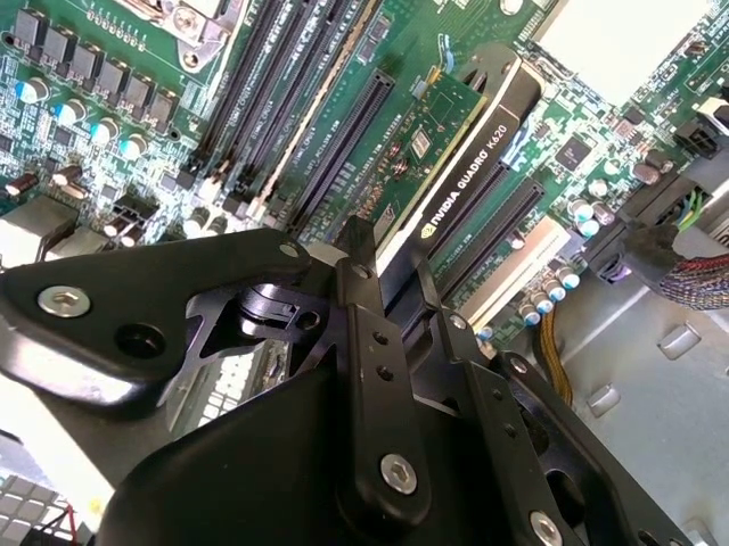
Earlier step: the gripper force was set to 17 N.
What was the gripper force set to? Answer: The gripper force was set to 17 N.
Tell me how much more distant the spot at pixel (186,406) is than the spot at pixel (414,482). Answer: 10.9 cm
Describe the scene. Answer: A black robotic gripper reaches into an open computer with a green circuit board. Its fingers are at a card labelled NVIDIA Quadro K620, with expansion slots on either side. Bundled cables and a bare metal case surface are visible on the right.
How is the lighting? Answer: Bright, with some overexposed areas.
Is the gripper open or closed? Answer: The gripper's fingers are nearly closed, around the edge of the graphics card.
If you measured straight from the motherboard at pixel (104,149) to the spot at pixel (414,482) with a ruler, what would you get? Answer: 19.5 cm
